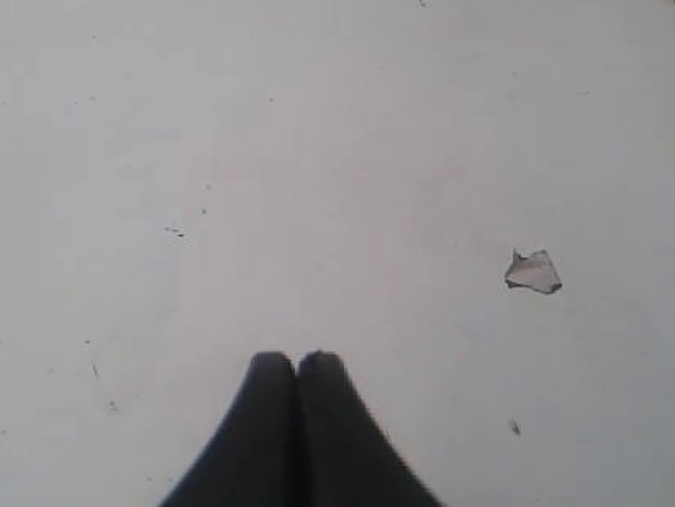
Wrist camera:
[request] What's the small grey scrap at <533, 269>'s width?
[reply] 1.8 centimeters
[request] Find the distance between the small grey scrap at <533, 269> and the camera.
[reply] 31.4 centimeters
